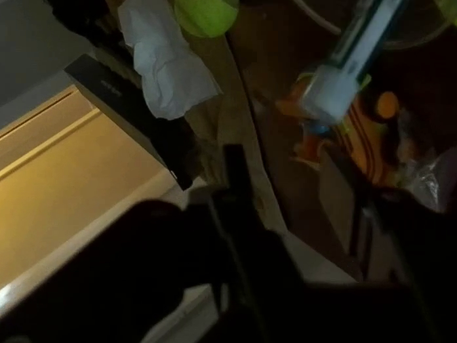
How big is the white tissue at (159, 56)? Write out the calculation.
Physical span ≈ 15.8 cm
Opposite edges: (126, 0), (190, 107)
Apparent span = √((190 - 126)² + (107 - 0)²) = 125 px
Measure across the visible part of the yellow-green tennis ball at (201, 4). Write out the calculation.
Physical span ≈ 6.1 cm
Opposite edges: (174, 4), (238, 4)
Apparent span = 238 - 174 = 64 px
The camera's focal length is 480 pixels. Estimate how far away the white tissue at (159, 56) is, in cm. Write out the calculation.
Distance = focal length · physical span / apparent span = 480 · 15.8 / 125 = 60.7 cm
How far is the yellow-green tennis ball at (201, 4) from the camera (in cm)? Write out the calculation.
Distance = focal length · physical span / apparent span = 480 · 6.1 / 64 = 45.8 cm
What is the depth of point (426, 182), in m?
0.339
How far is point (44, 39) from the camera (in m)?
2.083
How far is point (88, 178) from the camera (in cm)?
323.4
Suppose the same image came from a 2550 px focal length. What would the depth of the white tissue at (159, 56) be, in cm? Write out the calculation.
Distance = focal length · physical span / apparent span = 2550 · 15.8 / 125 = 322.3 cm
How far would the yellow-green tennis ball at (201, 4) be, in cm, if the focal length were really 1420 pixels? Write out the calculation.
Distance = focal length · physical span / apparent span = 1420 · 6.1 / 64 = 135.3 cm
